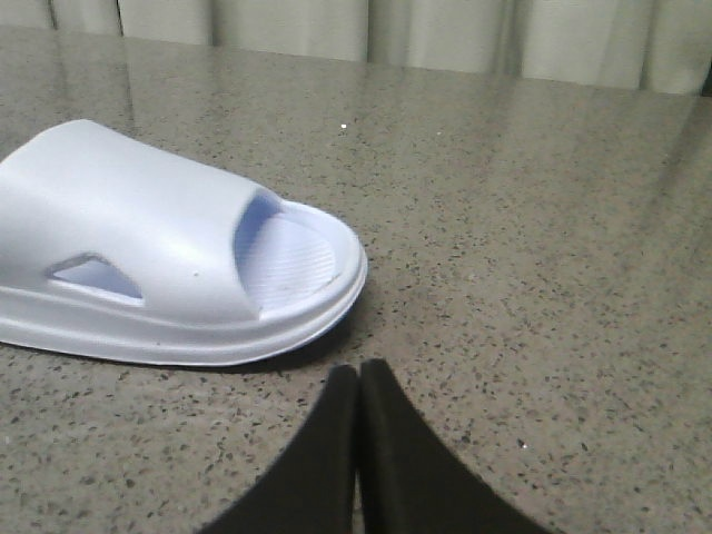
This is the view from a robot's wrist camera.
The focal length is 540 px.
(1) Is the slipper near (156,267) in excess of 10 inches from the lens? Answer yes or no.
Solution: No.
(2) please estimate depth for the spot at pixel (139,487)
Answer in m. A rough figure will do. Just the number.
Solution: 0.15
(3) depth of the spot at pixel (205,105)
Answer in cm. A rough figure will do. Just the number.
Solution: 43
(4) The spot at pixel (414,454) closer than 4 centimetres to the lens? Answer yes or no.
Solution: No.
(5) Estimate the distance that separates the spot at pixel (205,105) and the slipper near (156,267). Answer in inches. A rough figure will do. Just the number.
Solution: 11
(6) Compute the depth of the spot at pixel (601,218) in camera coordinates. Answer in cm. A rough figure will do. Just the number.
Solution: 32
